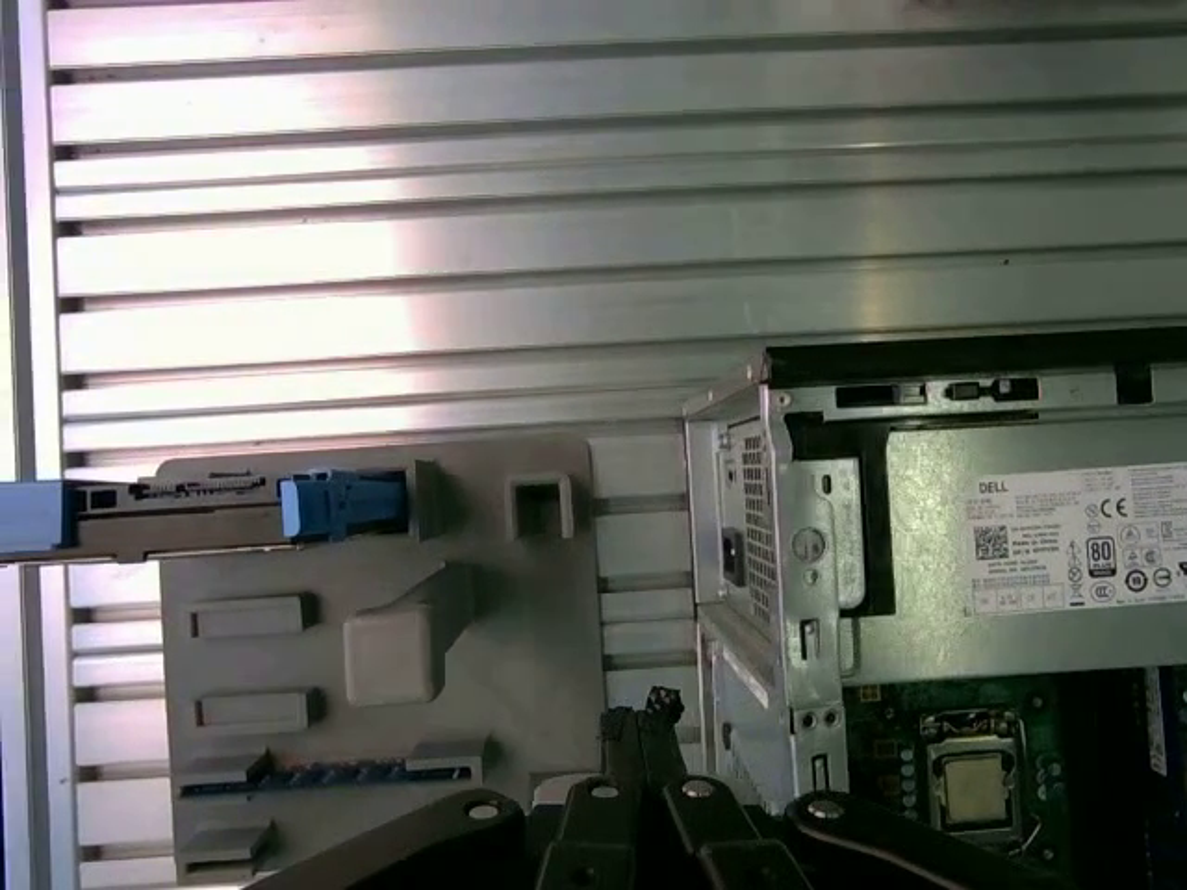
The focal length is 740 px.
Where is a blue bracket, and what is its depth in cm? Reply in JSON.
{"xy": [327, 505], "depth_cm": 22.7}
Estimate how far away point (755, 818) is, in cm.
11.6
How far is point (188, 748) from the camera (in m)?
0.36
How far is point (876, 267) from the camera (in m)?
0.38
